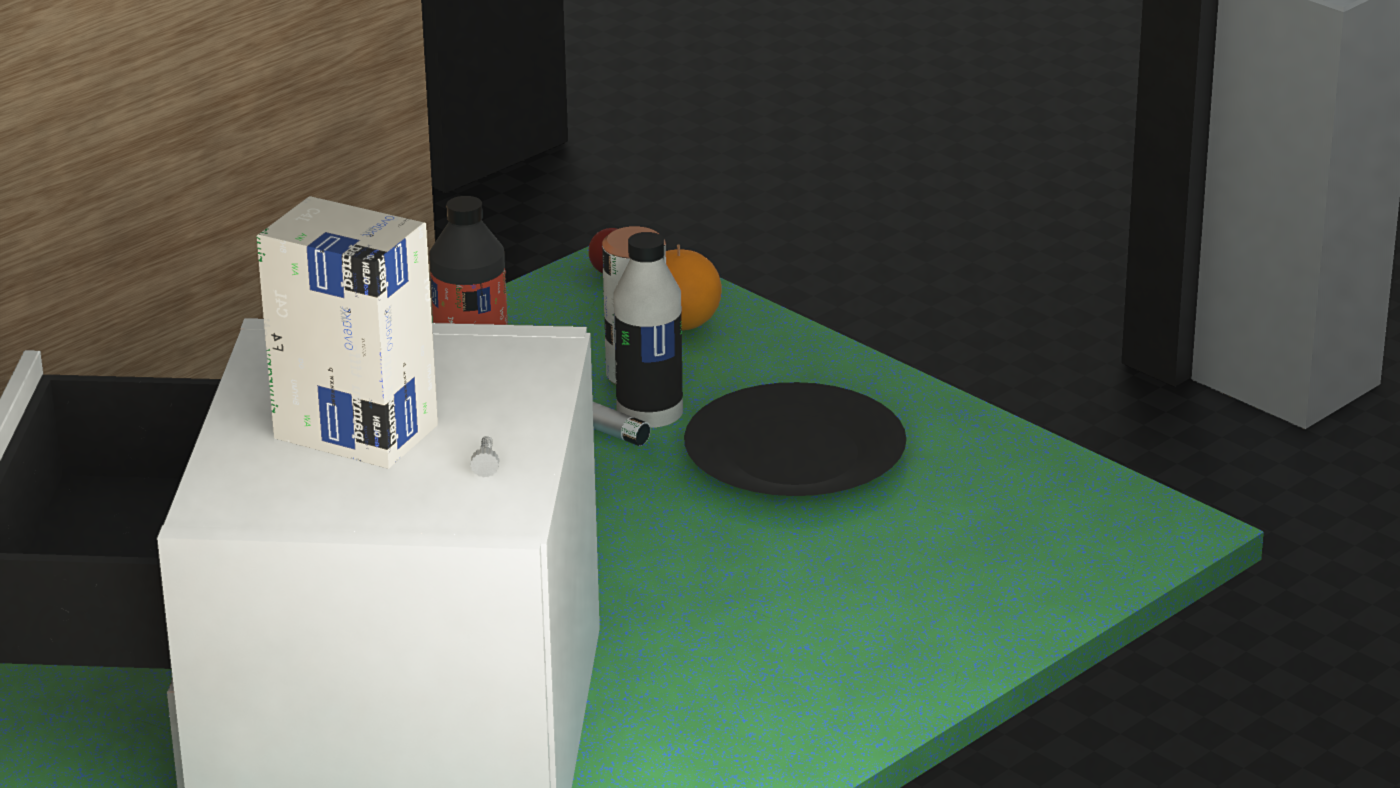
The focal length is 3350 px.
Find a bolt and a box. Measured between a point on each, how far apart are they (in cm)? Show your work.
Bolt: at (485, 459), depth ~ 224.6 cm
Box: at (348, 330), depth ~ 222.2 cm
Offset in the image plane ~ 12.4 cm
Depth offset = 224.6 - 222.2 = 2.4 cm
Straight-line distance = sqrt(offset in the image plane**2 + depth offset**2) = sqrt(12.4**2 + 2.4**2) = 12.6 cm
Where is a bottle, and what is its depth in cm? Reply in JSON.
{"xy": [467, 269], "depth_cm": 283.7}
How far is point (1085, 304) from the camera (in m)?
4.58
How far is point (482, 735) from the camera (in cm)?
225.2
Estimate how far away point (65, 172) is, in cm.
300.7
